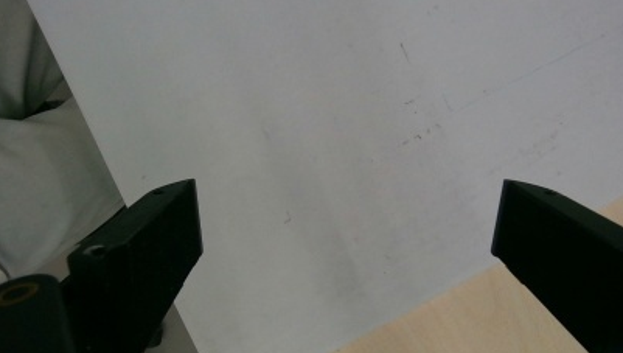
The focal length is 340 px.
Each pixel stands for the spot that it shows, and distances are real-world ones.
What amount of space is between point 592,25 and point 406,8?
0.516 feet

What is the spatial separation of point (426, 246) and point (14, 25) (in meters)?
0.499

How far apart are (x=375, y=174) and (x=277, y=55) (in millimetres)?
117

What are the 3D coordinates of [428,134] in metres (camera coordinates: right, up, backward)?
(0.091, 0.033, -0.261)

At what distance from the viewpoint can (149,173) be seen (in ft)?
0.810

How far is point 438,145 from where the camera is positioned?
26.2 cm

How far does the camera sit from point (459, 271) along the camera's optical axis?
10.22 inches

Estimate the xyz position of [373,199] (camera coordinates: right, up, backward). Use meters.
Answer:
(0.047, -0.018, -0.257)

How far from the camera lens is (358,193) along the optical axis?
25.6cm

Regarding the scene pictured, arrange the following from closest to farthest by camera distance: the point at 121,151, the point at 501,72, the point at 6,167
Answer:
the point at 121,151 < the point at 501,72 < the point at 6,167

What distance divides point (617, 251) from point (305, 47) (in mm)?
232

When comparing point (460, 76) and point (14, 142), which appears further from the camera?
point (14, 142)

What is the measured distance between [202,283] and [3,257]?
252 millimetres

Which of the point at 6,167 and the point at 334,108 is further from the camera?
the point at 6,167

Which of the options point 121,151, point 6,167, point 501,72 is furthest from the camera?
point 6,167

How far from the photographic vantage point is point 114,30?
0.813 ft

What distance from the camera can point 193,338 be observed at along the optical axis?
24.6cm

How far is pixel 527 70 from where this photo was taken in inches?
10.55

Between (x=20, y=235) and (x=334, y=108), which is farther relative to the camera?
(x=20, y=235)

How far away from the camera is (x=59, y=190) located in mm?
361

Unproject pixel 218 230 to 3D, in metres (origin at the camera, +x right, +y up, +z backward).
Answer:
(-0.068, -0.040, -0.249)

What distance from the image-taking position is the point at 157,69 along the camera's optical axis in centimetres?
24.9

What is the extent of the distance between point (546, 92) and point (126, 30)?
329 millimetres
